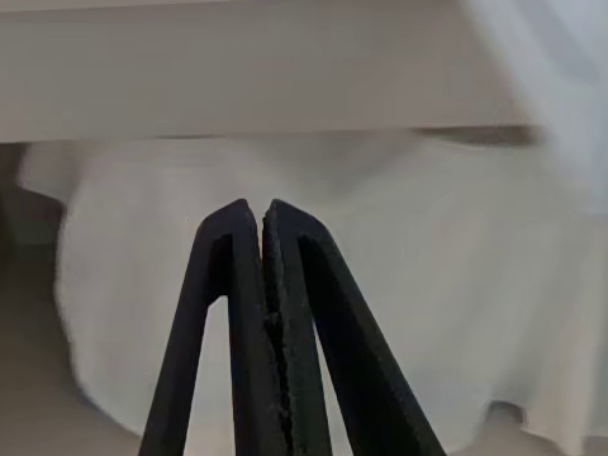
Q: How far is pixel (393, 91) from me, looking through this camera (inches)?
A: 19.2 inches
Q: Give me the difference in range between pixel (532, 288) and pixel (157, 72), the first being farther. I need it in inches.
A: 10.0 inches
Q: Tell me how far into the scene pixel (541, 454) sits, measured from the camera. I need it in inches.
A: 31.3 inches
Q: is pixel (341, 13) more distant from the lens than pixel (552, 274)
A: Nope
